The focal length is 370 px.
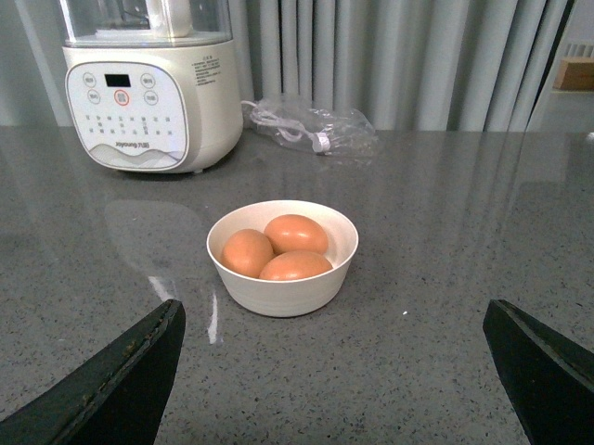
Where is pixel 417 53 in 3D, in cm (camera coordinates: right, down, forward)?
(21.6, -31.6, 66.5)

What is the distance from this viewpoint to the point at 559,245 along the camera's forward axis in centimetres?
36.2

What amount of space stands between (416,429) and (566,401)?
0.502ft

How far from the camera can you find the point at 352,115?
61.7 centimetres

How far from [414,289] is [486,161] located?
0.350 m

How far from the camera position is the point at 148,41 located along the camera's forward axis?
0.418 metres

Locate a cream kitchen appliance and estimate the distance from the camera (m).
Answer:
[148, 94], 0.429 m

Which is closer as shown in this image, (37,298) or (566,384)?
(566,384)

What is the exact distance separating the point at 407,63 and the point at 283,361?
0.611 m

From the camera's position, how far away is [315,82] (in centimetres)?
68.4

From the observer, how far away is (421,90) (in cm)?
69.6

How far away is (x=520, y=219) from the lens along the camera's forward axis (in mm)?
406

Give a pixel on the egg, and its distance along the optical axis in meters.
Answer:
[294,233], 0.309 meters

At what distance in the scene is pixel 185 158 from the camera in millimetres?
468

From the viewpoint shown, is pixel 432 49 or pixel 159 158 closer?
pixel 159 158

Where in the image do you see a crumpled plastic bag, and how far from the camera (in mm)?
[310,124], 628 mm

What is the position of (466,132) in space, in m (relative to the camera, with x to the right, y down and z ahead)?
(0.315, -0.178, 0.686)

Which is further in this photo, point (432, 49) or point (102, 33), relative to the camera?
point (432, 49)

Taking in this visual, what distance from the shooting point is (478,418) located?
0.689ft

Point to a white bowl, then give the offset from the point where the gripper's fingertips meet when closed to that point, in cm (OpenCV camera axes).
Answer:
(283,293), offset (-1.8, 2.2, 15.0)

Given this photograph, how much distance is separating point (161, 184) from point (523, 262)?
1.412 feet
